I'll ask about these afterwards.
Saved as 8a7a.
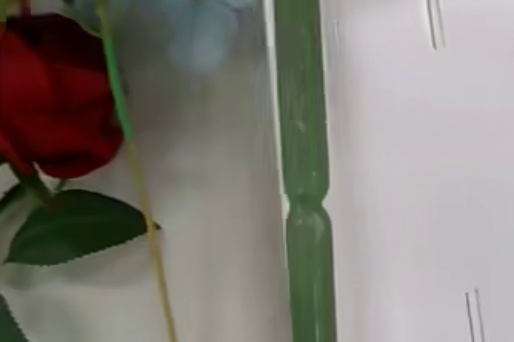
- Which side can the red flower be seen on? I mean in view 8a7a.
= left
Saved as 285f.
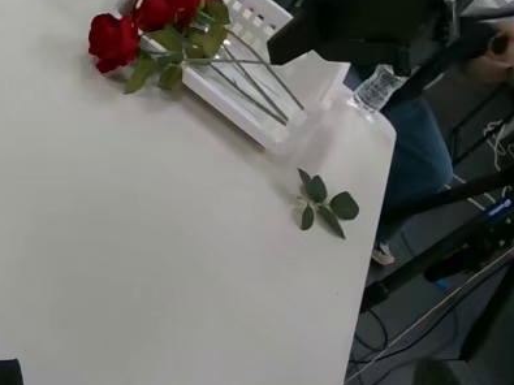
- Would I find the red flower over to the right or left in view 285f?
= left
